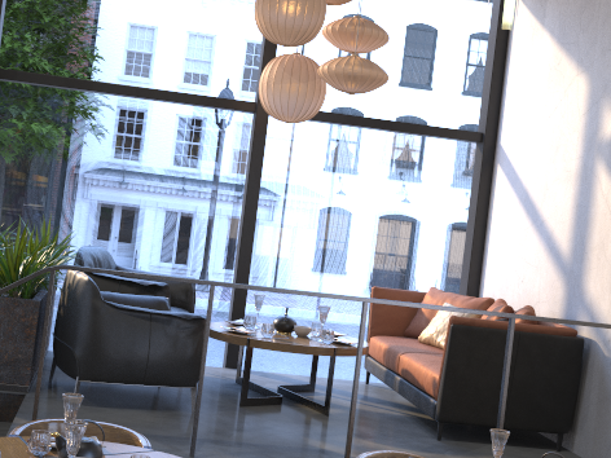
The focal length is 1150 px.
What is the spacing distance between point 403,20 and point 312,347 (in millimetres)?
20176

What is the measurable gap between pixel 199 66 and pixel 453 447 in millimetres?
19986

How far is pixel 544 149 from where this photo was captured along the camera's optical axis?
7.98 meters

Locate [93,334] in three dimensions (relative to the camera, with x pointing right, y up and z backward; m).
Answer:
(-1.19, -0.59, -6.46)

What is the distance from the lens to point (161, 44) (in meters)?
25.5

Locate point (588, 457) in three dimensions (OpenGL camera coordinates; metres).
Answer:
(1.64, -1.32, -6.74)

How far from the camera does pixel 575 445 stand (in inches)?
273

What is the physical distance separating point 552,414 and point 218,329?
7.05 ft

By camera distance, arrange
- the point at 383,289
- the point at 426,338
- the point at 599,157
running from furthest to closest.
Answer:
the point at 383,289 → the point at 426,338 → the point at 599,157

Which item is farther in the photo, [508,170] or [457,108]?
[457,108]

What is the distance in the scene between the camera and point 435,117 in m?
26.6

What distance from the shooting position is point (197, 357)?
666 centimetres

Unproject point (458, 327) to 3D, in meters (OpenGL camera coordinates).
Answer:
(0.89, -0.57, -6.70)

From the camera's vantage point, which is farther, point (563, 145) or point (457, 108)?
point (457, 108)

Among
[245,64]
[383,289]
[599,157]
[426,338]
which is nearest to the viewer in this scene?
[599,157]

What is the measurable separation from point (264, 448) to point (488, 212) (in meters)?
3.68

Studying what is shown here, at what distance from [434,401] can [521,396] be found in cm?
51

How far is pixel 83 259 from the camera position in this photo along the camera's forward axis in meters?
7.84

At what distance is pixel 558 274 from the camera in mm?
7480

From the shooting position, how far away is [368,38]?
305 inches

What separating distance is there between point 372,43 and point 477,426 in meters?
2.64

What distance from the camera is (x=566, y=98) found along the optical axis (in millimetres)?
7673

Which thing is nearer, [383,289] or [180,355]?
[180,355]
